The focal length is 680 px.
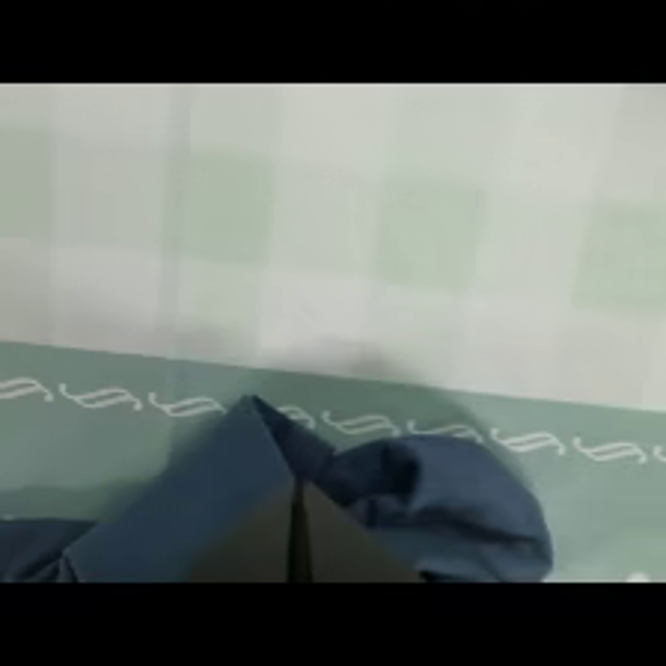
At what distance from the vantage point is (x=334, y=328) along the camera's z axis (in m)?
0.276

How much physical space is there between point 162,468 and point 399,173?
0.154 meters

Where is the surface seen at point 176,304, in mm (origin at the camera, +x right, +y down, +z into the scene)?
(-45, -26, 271)

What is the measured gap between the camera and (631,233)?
10.61 inches

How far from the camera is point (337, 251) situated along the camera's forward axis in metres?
0.267

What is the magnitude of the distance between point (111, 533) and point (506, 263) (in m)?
0.193

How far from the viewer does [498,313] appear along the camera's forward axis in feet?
0.905

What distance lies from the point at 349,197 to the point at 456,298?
59 mm

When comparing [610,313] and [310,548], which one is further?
[610,313]

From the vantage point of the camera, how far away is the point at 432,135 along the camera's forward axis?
0.255 metres

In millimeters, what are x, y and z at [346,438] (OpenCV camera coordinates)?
(24, 29, 288)

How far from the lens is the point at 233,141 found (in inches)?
9.95

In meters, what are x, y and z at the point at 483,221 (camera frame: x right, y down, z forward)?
(0.076, -0.058, 0.266)

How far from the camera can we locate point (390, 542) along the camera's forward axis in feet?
0.871

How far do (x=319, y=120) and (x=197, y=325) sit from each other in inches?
3.59

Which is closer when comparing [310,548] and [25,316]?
[310,548]

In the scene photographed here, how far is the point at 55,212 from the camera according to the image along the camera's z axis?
0.847ft

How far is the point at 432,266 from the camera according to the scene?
10.64 inches

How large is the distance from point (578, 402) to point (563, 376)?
1.4cm

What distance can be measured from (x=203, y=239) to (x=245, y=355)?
0.049 m
